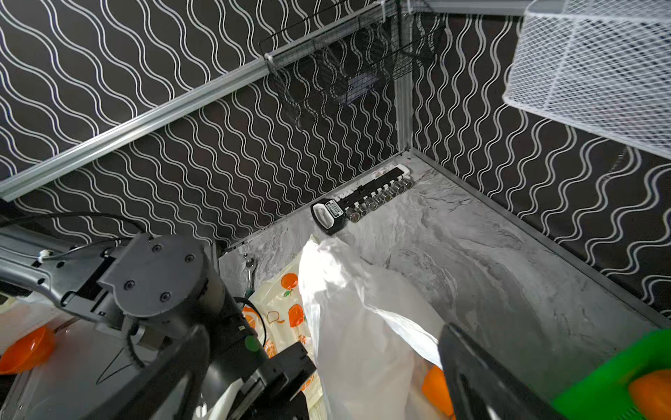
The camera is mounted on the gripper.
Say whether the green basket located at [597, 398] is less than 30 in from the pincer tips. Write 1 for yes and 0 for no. 1
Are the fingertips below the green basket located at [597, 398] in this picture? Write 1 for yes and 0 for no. 0
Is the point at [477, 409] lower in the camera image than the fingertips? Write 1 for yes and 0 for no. 1
